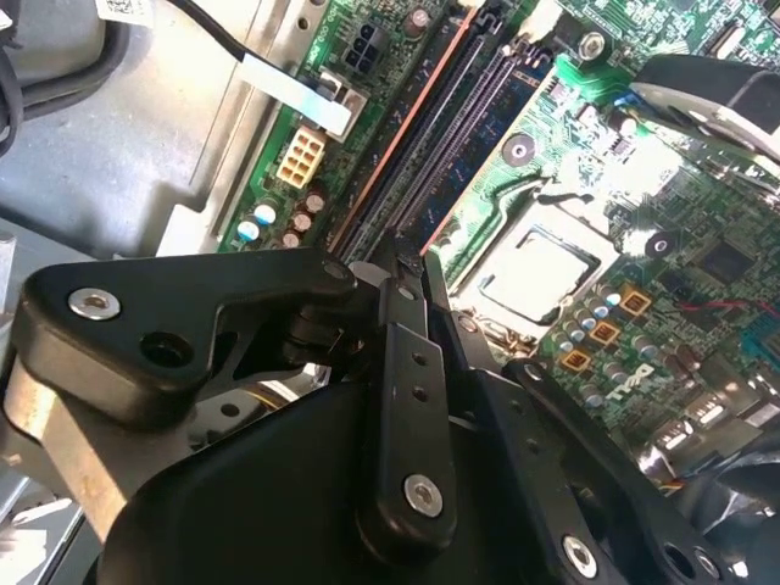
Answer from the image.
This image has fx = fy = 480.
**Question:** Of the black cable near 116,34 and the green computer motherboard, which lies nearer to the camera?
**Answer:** black cable

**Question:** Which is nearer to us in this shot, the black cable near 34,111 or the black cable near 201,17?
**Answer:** black cable near 201,17

